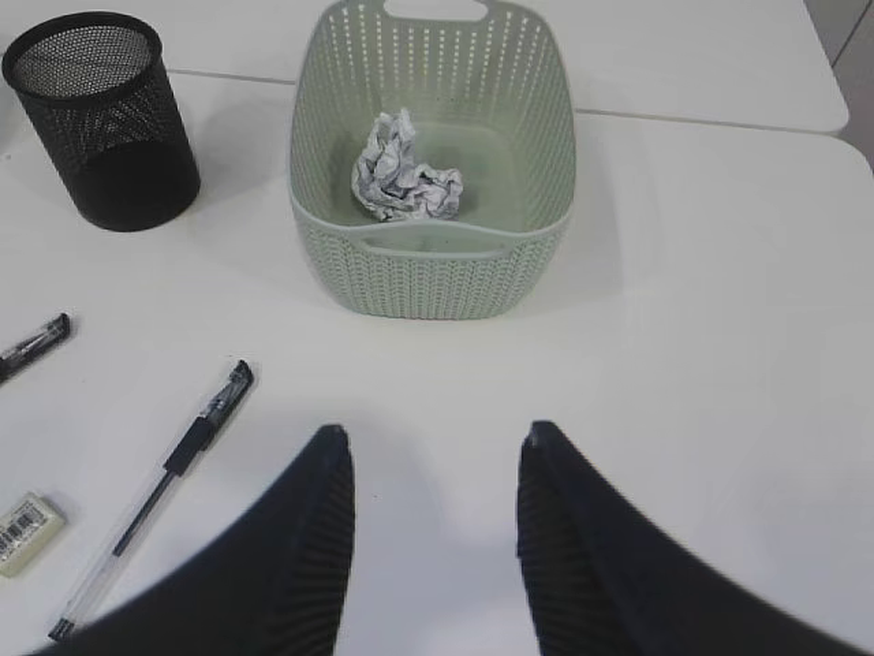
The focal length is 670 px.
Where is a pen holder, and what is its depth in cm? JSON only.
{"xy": [103, 123], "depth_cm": 36.5}
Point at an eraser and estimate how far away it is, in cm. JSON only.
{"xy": [27, 530], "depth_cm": 30.8}
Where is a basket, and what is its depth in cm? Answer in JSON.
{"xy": [430, 261], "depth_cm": 33.2}
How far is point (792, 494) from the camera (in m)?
0.344
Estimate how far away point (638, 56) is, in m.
0.567
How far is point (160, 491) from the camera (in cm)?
33.0
